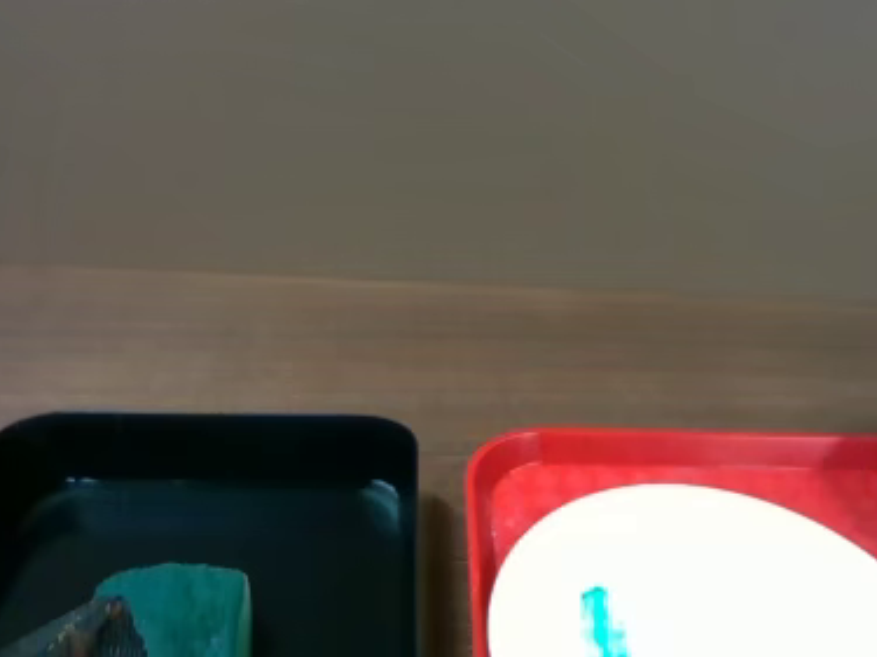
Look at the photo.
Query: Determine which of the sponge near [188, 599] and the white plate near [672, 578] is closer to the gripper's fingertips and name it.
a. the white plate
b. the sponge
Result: b
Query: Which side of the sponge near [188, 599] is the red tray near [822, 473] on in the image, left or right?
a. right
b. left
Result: a
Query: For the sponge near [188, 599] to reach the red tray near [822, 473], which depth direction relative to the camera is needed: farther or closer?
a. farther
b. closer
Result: a
